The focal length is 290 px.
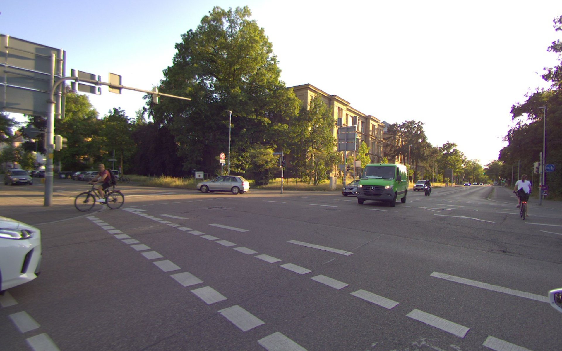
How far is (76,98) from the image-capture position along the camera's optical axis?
65.3 meters

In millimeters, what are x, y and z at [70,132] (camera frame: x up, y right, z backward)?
(9946, -48070, -65241)

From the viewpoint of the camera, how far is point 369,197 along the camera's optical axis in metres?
15.2

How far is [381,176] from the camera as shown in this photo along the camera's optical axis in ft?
50.9

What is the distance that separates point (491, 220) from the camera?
34.1 feet

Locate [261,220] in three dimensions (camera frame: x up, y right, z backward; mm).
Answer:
(-1275, -670, -9022)

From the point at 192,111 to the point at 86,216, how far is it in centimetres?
3108

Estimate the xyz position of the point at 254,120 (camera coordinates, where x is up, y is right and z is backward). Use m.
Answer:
(8.94, -4.67, -46.68)

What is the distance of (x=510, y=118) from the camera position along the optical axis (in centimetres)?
3383

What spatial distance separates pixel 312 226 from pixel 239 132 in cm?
3346

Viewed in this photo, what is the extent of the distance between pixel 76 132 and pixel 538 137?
3189 inches

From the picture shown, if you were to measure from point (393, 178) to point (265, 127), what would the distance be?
2979 cm

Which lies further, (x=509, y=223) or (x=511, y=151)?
(x=511, y=151)

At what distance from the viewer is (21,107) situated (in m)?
11.6

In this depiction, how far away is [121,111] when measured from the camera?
40901mm

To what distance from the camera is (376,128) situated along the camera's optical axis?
7936 centimetres

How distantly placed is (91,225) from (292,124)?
34316mm

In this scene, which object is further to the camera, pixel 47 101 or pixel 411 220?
pixel 47 101

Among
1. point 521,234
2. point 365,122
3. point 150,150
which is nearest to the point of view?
point 521,234

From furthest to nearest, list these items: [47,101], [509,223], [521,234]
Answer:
[47,101], [509,223], [521,234]

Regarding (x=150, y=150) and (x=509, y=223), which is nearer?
(x=509, y=223)

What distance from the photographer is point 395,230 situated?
797 cm

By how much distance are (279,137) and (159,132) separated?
2371 centimetres
